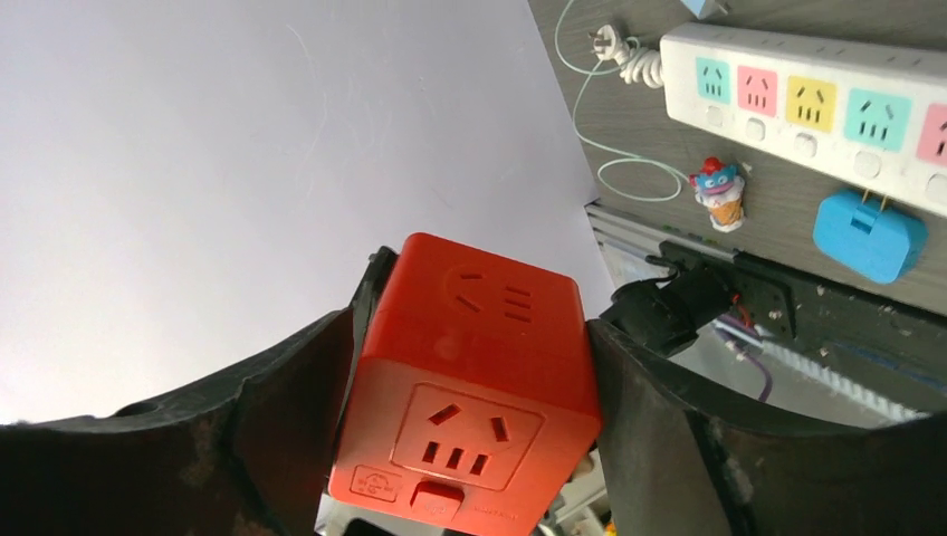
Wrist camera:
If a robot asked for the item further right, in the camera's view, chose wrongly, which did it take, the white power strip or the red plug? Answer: The red plug
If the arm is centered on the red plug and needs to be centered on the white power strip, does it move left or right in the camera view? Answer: Right
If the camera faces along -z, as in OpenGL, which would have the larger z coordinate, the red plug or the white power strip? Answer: The red plug
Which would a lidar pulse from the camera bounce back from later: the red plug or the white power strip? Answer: The white power strip
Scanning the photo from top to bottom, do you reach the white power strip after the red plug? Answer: No
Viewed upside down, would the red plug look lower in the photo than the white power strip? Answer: No
